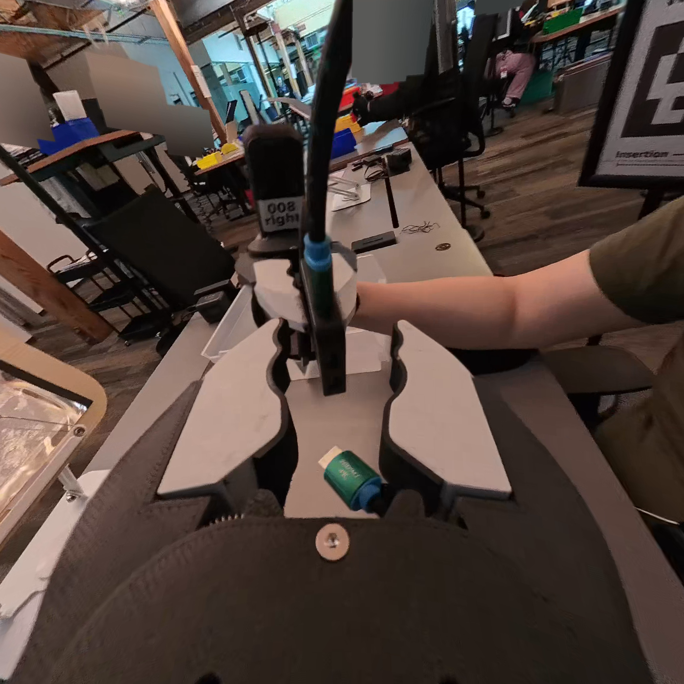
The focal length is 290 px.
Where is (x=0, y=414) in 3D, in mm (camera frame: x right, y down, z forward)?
(-379, 80, 319)

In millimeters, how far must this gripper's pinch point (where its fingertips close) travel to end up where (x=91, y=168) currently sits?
3533

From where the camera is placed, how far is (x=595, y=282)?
300 mm

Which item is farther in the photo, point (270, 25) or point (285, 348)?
point (270, 25)

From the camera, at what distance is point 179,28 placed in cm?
483.8

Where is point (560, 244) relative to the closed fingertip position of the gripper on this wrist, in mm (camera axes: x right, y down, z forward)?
(1247, -549, 1490)

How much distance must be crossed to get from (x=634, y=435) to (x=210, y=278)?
1208 millimetres

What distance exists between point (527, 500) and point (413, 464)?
0.078 feet

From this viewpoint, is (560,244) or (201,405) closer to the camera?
(201,405)

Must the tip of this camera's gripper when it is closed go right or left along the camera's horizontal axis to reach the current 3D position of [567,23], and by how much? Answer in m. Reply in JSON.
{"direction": "right", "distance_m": 2.283}

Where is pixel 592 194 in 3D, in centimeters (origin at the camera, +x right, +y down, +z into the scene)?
(163.8, -96.6, 187.8)

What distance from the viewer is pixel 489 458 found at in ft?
0.225

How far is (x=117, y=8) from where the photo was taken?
13.300 feet

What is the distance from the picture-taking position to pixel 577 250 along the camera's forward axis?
5.111ft

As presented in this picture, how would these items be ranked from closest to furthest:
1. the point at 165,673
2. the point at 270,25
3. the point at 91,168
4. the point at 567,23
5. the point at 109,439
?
the point at 165,673
the point at 109,439
the point at 91,168
the point at 567,23
the point at 270,25

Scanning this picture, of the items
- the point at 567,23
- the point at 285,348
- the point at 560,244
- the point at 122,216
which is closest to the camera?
the point at 285,348

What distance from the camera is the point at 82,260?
204.9 centimetres

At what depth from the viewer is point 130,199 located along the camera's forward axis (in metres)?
2.635

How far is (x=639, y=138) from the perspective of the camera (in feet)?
1.753

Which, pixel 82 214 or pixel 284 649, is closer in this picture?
pixel 284 649

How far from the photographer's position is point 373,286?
1.195ft

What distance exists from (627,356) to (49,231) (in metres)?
5.857

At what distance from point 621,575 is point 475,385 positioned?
290 millimetres

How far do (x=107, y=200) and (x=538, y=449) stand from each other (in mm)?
3424

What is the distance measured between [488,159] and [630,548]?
3.526 metres

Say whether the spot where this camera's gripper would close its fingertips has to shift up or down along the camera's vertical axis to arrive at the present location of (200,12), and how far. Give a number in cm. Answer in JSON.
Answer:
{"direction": "up", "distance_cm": 525.7}

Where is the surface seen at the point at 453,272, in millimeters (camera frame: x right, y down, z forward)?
(229, -142, 589)
